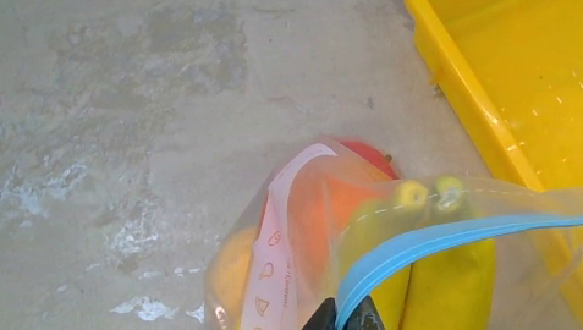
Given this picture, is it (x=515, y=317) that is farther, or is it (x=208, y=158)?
(x=208, y=158)

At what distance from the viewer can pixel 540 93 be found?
0.404 metres

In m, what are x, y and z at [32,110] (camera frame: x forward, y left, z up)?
(0.418, 0.184, 0.038)

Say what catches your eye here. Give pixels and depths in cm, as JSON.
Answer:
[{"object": "teal zipper", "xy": [487, 230], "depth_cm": 13.8}]

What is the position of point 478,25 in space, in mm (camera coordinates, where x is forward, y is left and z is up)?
(428, -155, 116)

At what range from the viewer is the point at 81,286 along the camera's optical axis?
1.208 ft

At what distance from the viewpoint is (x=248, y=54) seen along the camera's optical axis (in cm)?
42.9

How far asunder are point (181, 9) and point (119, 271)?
21.1cm

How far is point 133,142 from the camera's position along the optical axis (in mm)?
405

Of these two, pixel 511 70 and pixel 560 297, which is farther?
pixel 511 70

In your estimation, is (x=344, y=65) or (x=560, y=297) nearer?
(x=560, y=297)

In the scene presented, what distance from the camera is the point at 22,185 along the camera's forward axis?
0.397m

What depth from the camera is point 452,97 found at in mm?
385

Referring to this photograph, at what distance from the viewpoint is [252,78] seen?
0.421 meters

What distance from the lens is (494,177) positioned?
377 millimetres

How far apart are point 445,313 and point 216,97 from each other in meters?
0.272

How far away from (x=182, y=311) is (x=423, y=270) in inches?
8.37

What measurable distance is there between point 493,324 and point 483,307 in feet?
0.554
